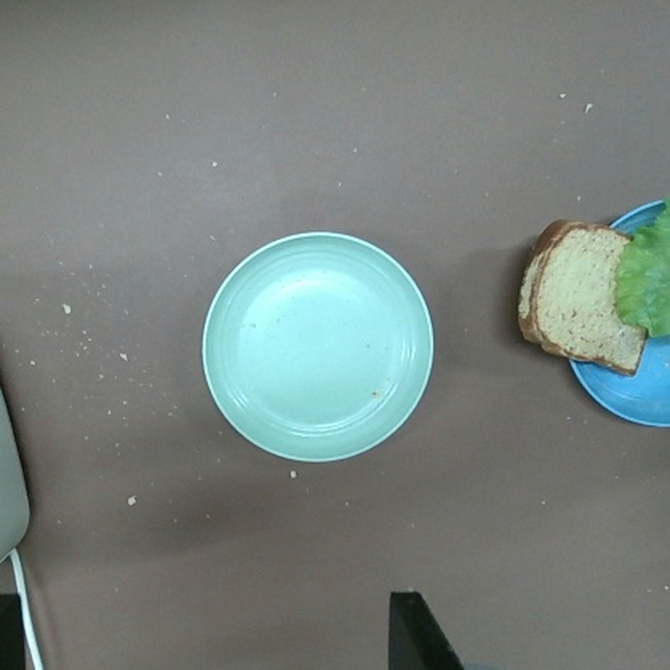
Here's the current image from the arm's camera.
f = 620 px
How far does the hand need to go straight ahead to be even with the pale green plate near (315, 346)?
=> The pale green plate near (315, 346): 39.2 cm.
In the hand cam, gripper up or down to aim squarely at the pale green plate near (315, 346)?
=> In the picture, up.
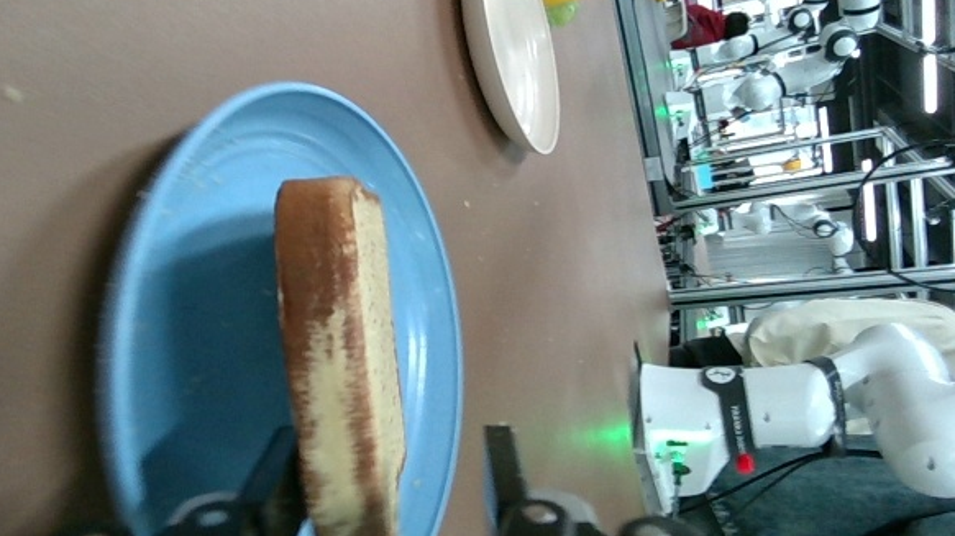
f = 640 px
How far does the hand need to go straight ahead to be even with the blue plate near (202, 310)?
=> The blue plate: 4.0 cm.
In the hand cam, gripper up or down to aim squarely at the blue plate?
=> In the picture, up.
